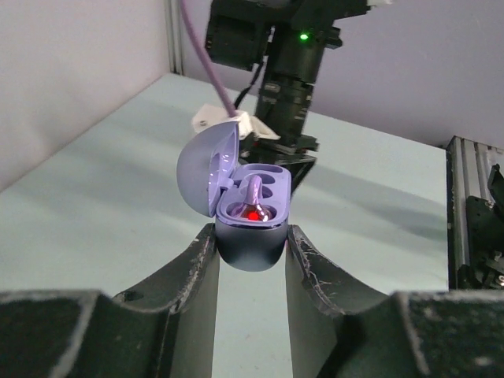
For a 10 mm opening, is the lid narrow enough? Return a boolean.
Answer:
False
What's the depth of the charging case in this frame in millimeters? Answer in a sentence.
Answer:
The distance between the lens and the charging case is 120 mm.
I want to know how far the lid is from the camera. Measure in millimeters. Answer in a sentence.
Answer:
From the viewpoint of this photo, the lid is 120 mm away.
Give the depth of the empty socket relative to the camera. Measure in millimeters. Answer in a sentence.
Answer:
The range from the camera to the empty socket is 139 mm.
